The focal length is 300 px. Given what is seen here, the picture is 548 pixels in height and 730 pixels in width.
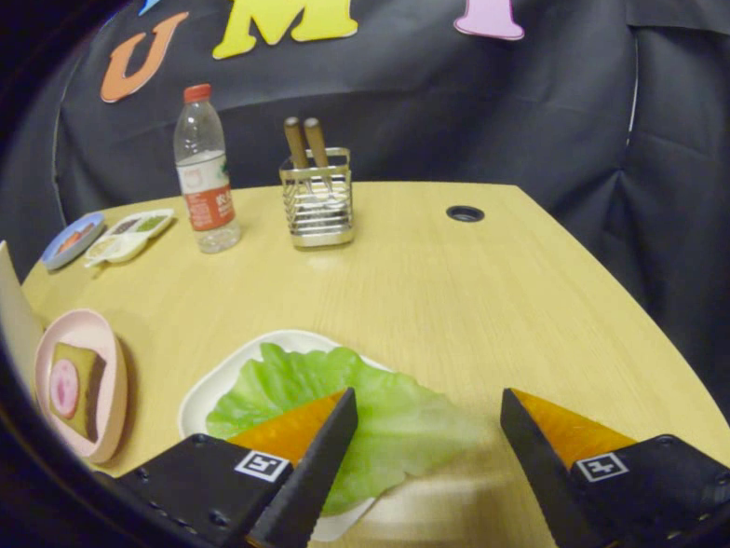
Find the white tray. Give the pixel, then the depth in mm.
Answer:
(209, 393), 180 mm

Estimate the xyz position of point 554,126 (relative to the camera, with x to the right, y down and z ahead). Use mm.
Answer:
(428, -414, 527)

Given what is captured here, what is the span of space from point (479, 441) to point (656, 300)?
717 mm

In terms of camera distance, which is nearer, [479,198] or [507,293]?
[507,293]

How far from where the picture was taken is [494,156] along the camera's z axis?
619 millimetres

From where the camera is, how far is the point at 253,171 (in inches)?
25.86

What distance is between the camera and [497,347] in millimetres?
207

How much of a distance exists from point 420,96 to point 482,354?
2.043ft

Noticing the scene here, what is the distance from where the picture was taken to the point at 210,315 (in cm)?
26.1

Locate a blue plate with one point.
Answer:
(72, 239)

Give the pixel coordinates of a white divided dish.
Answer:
[129,235]

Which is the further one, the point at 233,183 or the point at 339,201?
the point at 233,183

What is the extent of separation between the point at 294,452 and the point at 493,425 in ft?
0.410

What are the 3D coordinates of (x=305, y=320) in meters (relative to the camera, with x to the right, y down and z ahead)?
(-0.052, 0.045, 0.252)

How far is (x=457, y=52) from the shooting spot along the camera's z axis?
46.3 cm

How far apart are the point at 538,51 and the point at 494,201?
482 millimetres

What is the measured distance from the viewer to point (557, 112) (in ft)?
1.650

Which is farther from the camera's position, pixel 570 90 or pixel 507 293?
pixel 570 90

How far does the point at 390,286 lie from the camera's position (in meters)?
0.284

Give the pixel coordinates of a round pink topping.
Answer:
(64,389)

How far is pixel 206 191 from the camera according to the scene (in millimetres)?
310
